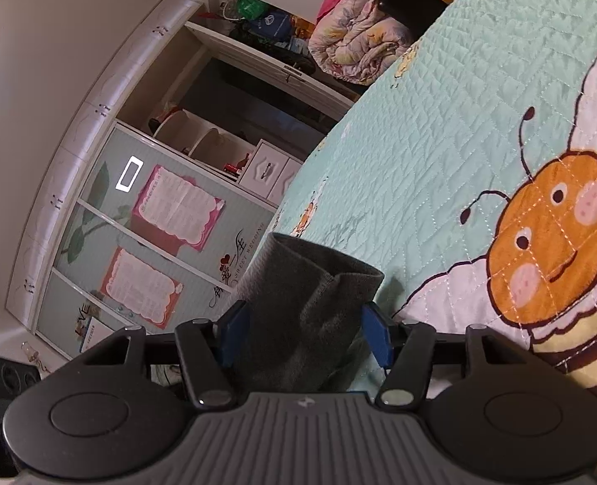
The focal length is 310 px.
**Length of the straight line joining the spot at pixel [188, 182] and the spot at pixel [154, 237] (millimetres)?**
About 493 mm, straight-line.

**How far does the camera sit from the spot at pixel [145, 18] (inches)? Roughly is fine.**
It's about 78 in away.

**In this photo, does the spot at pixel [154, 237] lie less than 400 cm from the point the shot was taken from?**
Yes

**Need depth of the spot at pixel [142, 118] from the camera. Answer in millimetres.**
Maybe 2290 mm.

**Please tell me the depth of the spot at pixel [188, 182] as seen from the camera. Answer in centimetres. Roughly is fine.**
The depth is 218 cm.

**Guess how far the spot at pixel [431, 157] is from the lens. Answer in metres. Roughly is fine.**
0.19 m or so.

